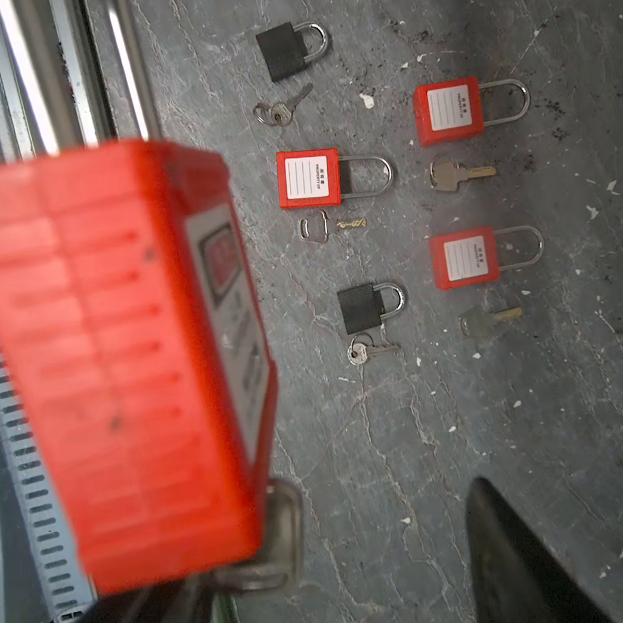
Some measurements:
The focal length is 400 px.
Q: Is the horizontal gap from the red padlock at (448, 102) to the right edge bigger than half the image width?
A: No
Q: When shrinking the frame from the right edge only, which survives the crop longest, the black padlock at (285, 52) or the silver key at (448, 171)?
A: The black padlock
Q: To tow the red padlock at (448, 102) closer to the centre of the photo, which side of it should the rope be tied to, right or left?
A: Left
Q: Dragging a cursor across the photo from the left edge to the right edge, which would it pass first, the black padlock at (285, 52) or the silver key at (448, 171)?
A: The black padlock
